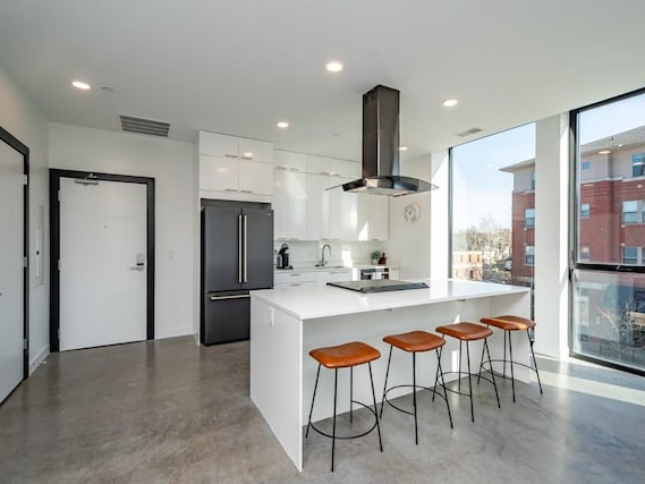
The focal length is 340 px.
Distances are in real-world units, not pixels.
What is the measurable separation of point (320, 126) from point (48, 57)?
2.52 meters

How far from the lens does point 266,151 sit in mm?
4772

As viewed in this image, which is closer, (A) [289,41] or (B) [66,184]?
(A) [289,41]

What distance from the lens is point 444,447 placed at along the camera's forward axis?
7.05 ft

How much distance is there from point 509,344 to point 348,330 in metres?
1.73

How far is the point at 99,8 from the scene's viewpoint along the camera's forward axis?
6.81 ft

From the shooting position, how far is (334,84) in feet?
9.85

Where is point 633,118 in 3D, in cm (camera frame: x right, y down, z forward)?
(308, -123, 330)

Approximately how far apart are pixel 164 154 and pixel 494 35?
408cm

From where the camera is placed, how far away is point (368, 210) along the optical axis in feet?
19.8

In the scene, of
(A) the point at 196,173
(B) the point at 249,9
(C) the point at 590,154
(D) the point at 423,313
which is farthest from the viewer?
(A) the point at 196,173

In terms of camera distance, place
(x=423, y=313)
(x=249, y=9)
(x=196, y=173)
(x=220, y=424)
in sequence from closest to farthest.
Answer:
(x=249, y=9)
(x=220, y=424)
(x=423, y=313)
(x=196, y=173)

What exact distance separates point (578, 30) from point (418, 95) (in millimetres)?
1289

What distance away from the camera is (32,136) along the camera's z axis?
11.5 feet

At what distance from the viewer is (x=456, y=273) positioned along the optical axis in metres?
5.37

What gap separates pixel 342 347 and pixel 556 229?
2971 millimetres

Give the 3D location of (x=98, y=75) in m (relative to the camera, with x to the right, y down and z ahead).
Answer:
(-1.88, -1.39, 2.91)

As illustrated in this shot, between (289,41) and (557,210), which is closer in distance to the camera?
(289,41)

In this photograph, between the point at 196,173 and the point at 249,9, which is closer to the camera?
the point at 249,9

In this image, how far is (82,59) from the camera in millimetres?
2658

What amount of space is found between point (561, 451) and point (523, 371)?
1177 mm

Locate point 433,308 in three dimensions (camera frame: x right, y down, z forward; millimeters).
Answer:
(990, 594, 3002)

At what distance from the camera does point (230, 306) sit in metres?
4.35
